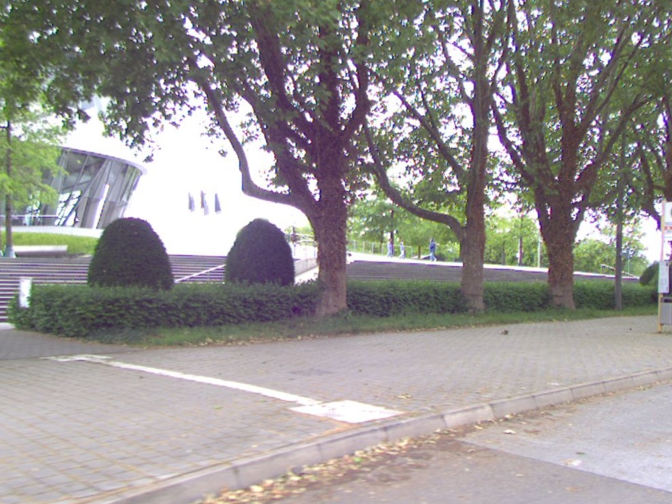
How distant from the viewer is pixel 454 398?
797 centimetres

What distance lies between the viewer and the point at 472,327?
19646 millimetres

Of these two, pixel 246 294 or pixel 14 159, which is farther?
pixel 14 159

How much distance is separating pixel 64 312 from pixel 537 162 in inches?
727

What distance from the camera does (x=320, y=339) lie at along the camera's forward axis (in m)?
14.7

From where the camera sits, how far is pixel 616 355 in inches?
481

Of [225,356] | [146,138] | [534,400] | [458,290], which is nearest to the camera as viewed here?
[534,400]

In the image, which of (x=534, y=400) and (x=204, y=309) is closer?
(x=534, y=400)

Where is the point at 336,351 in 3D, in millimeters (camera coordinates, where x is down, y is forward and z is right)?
(1658, 12366, -10)

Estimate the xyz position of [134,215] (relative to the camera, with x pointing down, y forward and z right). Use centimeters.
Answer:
(-82, 1659, -476)

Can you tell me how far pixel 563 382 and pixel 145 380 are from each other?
212 inches

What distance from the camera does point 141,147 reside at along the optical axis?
22.3 meters

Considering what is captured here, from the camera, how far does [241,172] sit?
18.2 meters

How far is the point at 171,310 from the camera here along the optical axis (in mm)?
15620

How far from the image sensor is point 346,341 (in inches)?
564

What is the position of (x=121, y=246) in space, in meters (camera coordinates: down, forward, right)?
(-0.12, 16.06, -4.92)

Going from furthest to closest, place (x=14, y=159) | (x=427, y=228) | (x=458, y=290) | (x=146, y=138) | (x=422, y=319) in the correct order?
(x=427, y=228) → (x=14, y=159) → (x=458, y=290) → (x=146, y=138) → (x=422, y=319)

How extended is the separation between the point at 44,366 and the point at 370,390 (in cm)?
462

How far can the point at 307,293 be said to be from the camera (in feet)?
62.4

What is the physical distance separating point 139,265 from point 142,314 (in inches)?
59.9

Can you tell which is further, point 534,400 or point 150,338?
point 150,338

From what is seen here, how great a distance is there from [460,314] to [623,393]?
1258cm

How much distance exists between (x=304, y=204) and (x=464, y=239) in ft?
25.2
